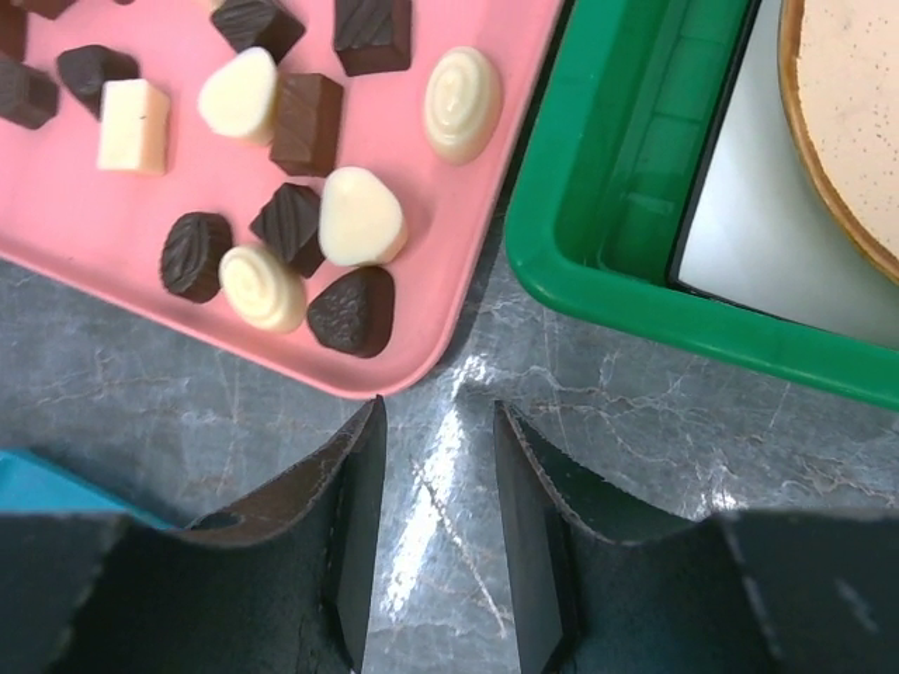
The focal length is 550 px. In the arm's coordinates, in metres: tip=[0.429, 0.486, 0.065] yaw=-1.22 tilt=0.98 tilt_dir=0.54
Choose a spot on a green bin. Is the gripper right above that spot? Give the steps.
Green bin: at (644, 70)
Going straight down, the gripper lands at: (476, 409)
Error right in the image ~ 0.059 m
Error up in the image ~ 0.108 m
Image right, in the arm's axes = (cos(yaw), sin(yaw)) = (cos(-1.22), sin(-1.22)) = (0.344, -0.939)
Image up, in the arm's axes = (-sin(yaw), cos(yaw)) = (0.939, 0.344)
Move = error right * image right + error up * image up = 0.059 * (0.344, -0.939) + 0.108 * (0.939, 0.344) = (0.122, -0.018) m
Target = tip + move = (0.429, 0.486) + (0.122, -0.018) = (0.551, 0.468) m
Length of the move = sqrt(0.122**2 + (-0.018)**2) = 0.123 m
Lined up (within 0.02 m)? 0.123 >= 0.02, so no
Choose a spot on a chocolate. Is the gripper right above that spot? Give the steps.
Chocolate: at (311, 98)
Going straight down, the gripper lands at: (476, 409)
Error right in the image ~ -0.054 m
Error up in the image ~ 0.110 m
Image right, in the arm's axes = (cos(yaw), sin(yaw)) = (cos(-1.22), sin(-1.22)) = (0.344, -0.939)
Image up, in the arm's axes = (-sin(yaw), cos(yaw)) = (0.939, 0.344)
Move = error right * image right + error up * image up = -0.054 * (0.344, -0.939) + 0.110 * (0.939, 0.344) = (0.085, 0.089) m
Target = tip + move = (0.429, 0.486) + (0.085, 0.089) = (0.514, 0.575) m
Length of the move = sqrt(0.085**2 + 0.089**2) = 0.123 m
Lined up (within 0.02 m)? 0.123 >= 0.02, so no
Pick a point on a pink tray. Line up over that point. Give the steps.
Pink tray: at (89, 228)
Going straight down, the gripper lands at: (476, 409)
Error right in the image ~ -0.174 m
Error up in the image ~ 0.078 m
Image right, in the arm's axes = (cos(yaw), sin(yaw)) = (cos(-1.22), sin(-1.22)) = (0.344, -0.939)
Image up, in the arm's axes = (-sin(yaw), cos(yaw)) = (0.939, 0.344)
Move = error right * image right + error up * image up = -0.174 * (0.344, -0.939) + 0.078 * (0.939, 0.344) = (0.013, 0.190) m
Target = tip + move = (0.429, 0.486) + (0.013, 0.190) = (0.442, 0.676) m
Length of the move = sqrt(0.013**2 + 0.190**2) = 0.190 m
Lined up already (within 0.02 m)? 0.190 >= 0.02, so no
